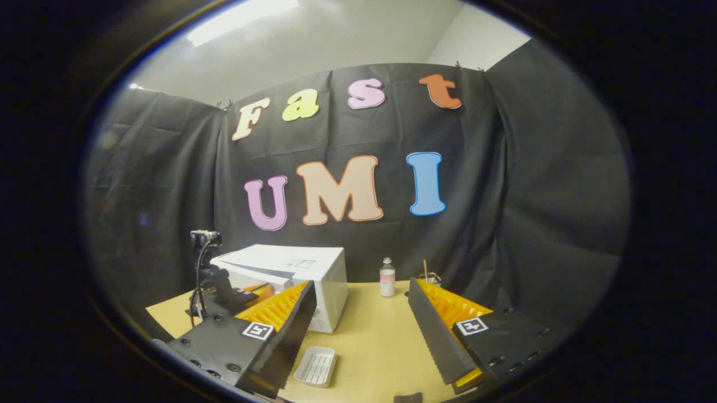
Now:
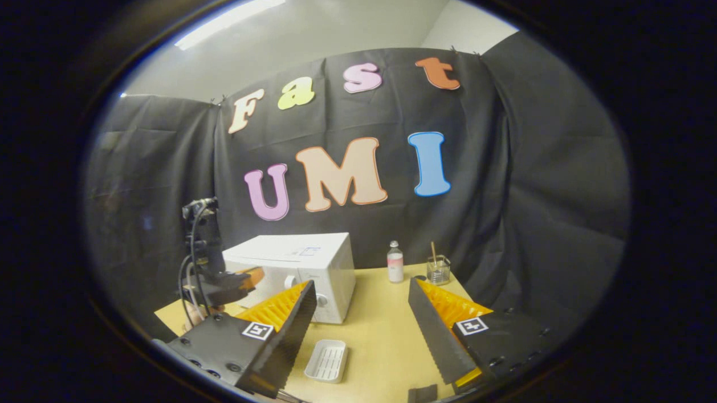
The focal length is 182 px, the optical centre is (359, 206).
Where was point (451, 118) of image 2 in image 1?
[450, 138]
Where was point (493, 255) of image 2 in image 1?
[484, 273]
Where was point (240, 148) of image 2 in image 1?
[242, 156]
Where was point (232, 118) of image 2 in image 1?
[237, 125]
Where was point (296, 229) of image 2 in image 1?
[293, 241]
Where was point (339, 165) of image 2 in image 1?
[338, 181]
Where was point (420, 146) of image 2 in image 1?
[418, 166]
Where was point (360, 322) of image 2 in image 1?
[350, 332]
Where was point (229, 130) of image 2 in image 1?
[233, 137]
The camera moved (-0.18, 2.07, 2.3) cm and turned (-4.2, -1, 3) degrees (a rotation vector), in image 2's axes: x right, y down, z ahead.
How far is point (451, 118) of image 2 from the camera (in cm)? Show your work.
In image 1: (450, 138)
Lens distortion: too large to triangulate
Estimated depth ≈ 63.4 cm
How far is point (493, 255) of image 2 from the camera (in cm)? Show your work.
In image 1: (484, 273)
Lens distortion: too large to triangulate
Estimated depth ≈ 70.1 cm
